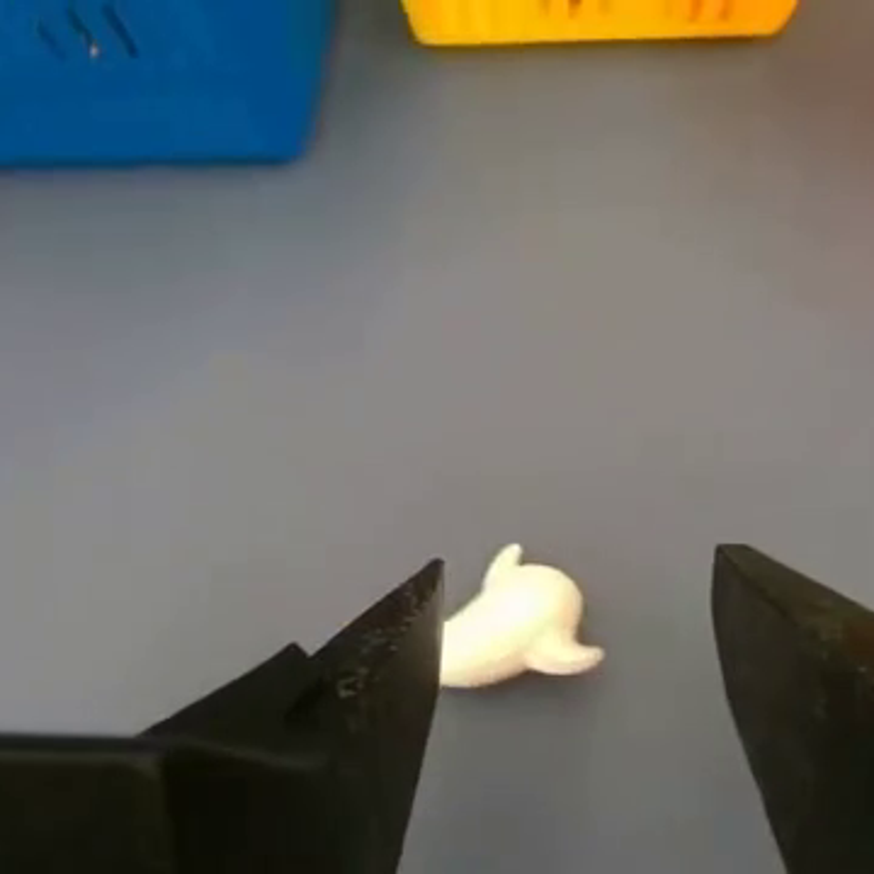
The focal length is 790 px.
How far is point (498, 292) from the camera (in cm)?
16.4
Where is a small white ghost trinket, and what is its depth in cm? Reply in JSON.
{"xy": [518, 622], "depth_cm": 12.2}
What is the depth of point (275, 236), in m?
0.172
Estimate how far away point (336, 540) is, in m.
0.140
